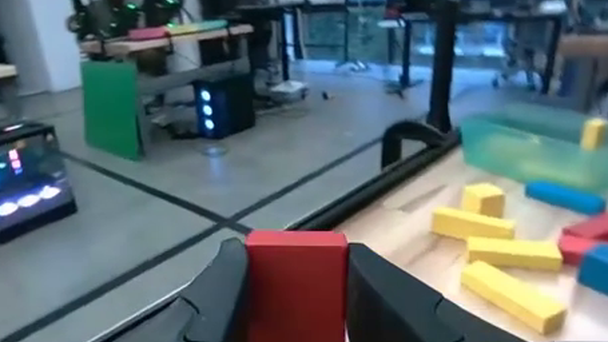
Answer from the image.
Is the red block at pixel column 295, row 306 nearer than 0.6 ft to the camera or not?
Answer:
yes
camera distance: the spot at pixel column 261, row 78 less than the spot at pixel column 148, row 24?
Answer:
no
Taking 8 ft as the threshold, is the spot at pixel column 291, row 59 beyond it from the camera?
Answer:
yes
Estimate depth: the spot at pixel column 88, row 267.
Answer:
~6.4 ft
